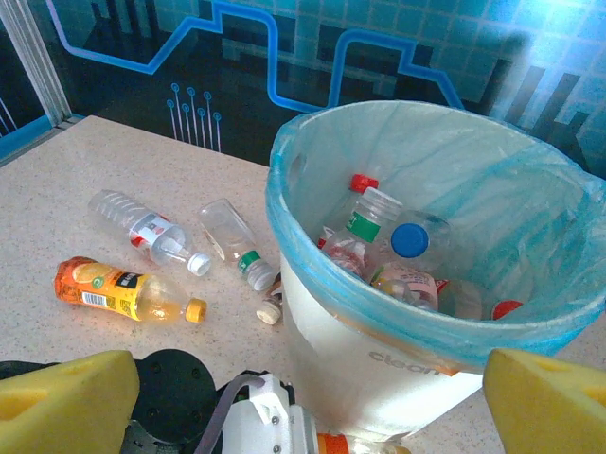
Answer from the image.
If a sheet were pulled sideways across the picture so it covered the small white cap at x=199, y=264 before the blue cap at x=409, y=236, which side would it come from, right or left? left
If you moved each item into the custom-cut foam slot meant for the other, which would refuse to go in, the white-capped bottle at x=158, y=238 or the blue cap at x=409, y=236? the white-capped bottle
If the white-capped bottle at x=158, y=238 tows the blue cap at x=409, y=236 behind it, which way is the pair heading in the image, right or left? left
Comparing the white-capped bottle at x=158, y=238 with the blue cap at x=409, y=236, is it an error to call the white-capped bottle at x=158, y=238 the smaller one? yes
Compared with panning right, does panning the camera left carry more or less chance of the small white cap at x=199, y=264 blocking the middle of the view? more
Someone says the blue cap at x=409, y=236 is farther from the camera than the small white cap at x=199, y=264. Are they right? no
